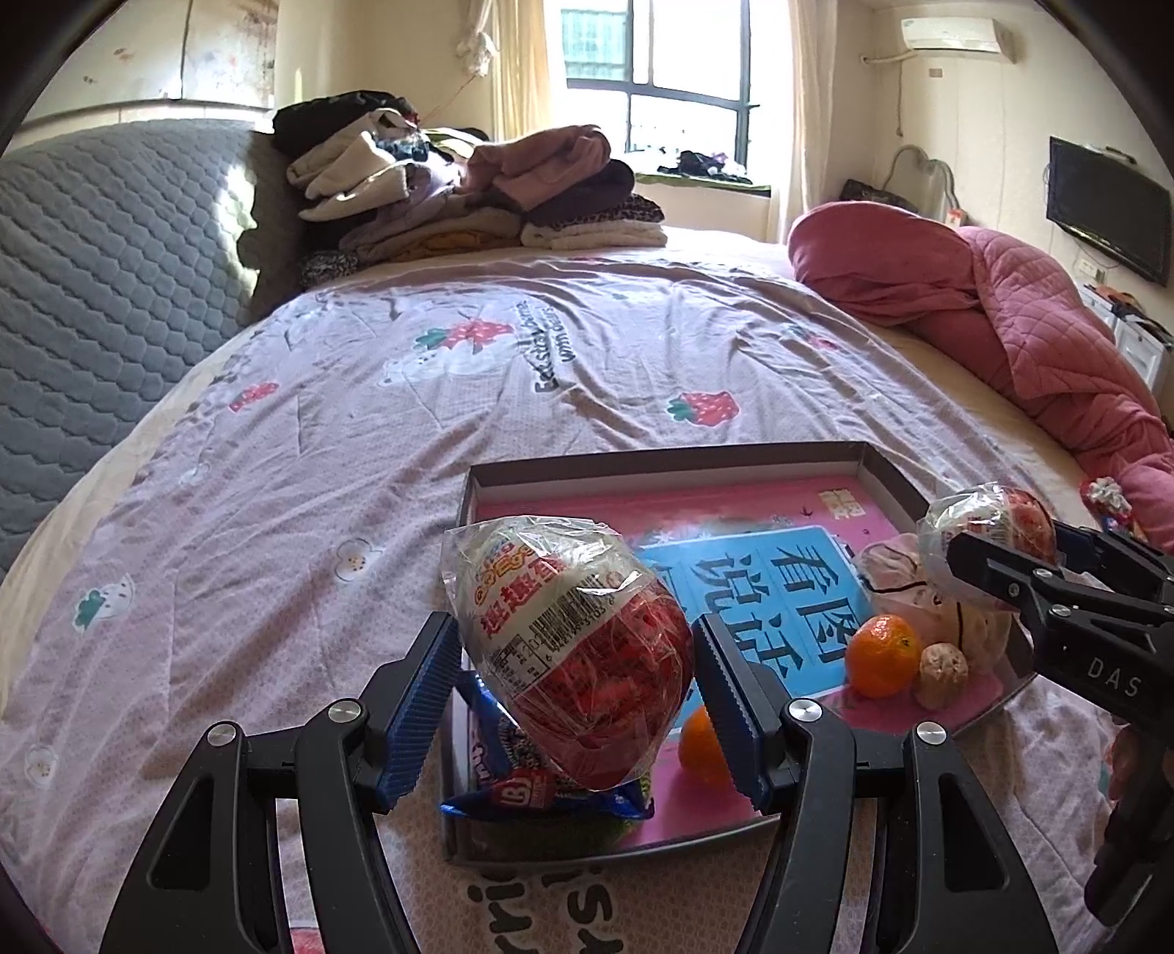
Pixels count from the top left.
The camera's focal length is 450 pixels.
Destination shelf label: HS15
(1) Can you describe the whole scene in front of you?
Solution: I'm in a bright bedroom, holding a plastic-wrapped red and white item above a shallow tray on a bed. The tray holds orange fruits, a walnut, a blue packet and a blue sheet with Chinese writing, and another gripper on the right holds a similar wrapped item. Behind them are a pile of clothes, a pink quilt, a window and a wall-mounted TV.
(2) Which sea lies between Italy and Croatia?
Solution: The Adriatic Sea lies between Italy and Croatia.
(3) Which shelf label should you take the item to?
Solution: The item should go to the shelf labelled HS15.
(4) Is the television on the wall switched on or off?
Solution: It looks off, with a dark screen.
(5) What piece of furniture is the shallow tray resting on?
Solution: A bed with a patterned pink sheet.
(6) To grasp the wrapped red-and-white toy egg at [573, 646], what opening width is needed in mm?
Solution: 49 mm
